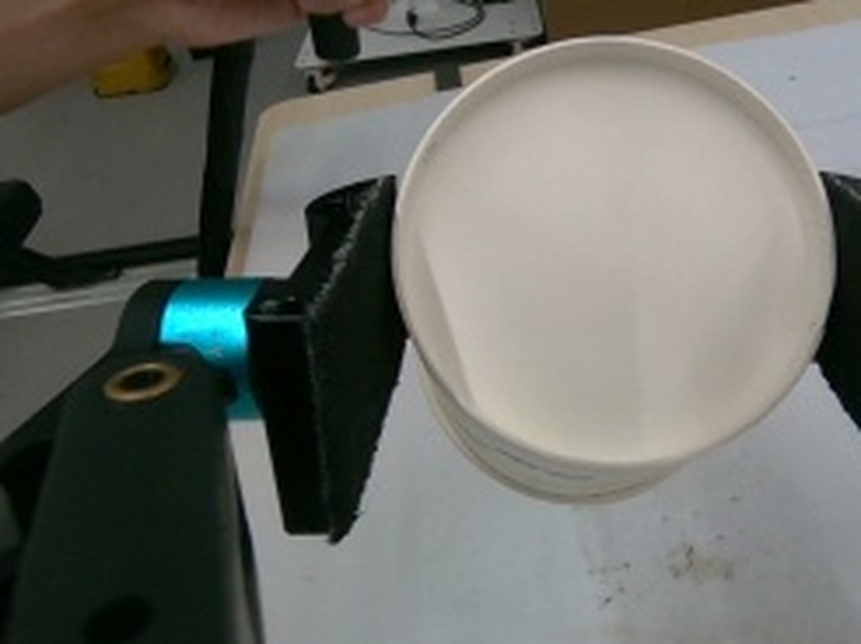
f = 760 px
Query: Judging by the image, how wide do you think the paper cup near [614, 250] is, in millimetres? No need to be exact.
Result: 58 mm.
